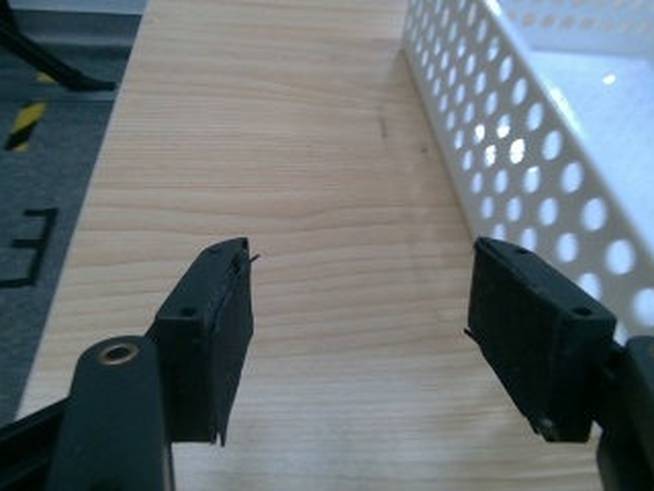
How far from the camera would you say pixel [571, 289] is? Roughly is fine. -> Somewhere near 8 cm.
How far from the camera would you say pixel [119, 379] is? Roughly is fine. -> Somewhere near 6 cm.
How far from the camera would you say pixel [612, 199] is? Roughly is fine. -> Somewhere near 13 cm.
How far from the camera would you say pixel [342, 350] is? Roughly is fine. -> Somewhere near 17 cm.
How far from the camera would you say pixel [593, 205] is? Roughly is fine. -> Somewhere near 13 cm.
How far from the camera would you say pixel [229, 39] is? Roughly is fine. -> Somewhere near 30 cm.
